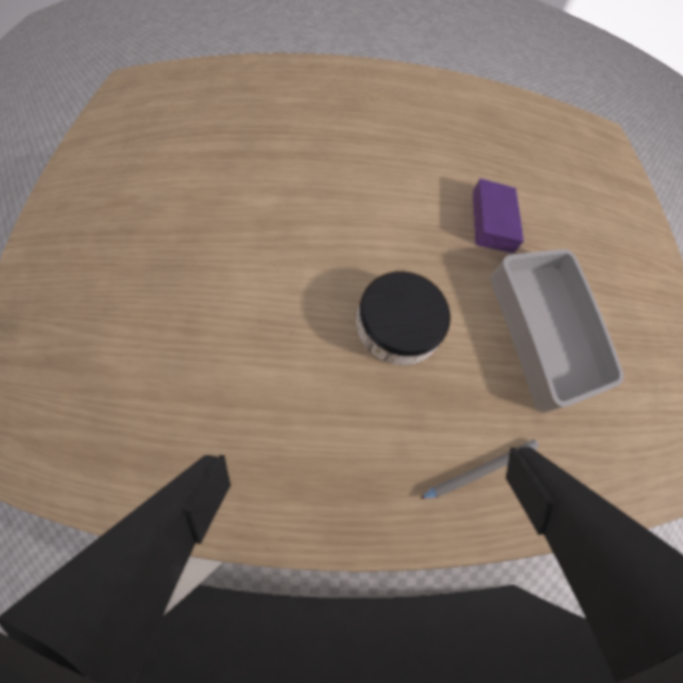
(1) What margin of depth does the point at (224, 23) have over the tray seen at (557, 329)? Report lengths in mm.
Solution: 1434 millimetres
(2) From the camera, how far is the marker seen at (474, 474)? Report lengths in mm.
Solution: 309 millimetres
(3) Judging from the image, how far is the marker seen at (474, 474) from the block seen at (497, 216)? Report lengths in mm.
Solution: 278 millimetres
